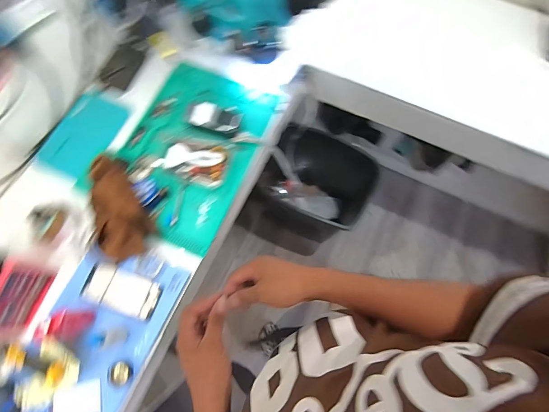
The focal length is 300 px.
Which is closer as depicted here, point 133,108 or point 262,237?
point 133,108

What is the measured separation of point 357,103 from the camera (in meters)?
0.827

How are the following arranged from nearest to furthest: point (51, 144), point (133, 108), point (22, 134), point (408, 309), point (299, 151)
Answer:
point (408, 309)
point (22, 134)
point (51, 144)
point (133, 108)
point (299, 151)

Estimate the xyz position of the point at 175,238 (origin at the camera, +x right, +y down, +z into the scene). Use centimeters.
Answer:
(-21.6, 7.1, 64.7)

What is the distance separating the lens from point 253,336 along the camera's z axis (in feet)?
4.183

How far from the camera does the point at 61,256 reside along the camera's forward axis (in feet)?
2.096

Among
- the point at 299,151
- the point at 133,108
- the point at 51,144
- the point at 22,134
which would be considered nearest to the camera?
the point at 22,134

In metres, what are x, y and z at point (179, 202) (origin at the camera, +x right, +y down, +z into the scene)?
(-0.216, -0.009, 0.671)

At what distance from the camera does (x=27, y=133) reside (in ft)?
2.173

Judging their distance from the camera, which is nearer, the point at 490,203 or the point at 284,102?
the point at 284,102

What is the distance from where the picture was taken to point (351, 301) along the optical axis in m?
0.385

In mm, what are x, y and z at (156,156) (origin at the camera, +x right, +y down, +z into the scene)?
(-274, -115, 686)

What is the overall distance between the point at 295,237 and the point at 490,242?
969 millimetres

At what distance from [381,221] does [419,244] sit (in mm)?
202

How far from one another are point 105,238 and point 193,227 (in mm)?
178

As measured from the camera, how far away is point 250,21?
56.1cm

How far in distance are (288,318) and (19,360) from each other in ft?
3.106

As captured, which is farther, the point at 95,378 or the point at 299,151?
the point at 299,151

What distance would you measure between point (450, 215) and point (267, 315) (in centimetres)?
102.5

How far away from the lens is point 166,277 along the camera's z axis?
61.6 cm

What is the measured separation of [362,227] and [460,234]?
1.753ft

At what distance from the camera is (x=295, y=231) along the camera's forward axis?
1435 millimetres

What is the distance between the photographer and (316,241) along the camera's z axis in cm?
142.5
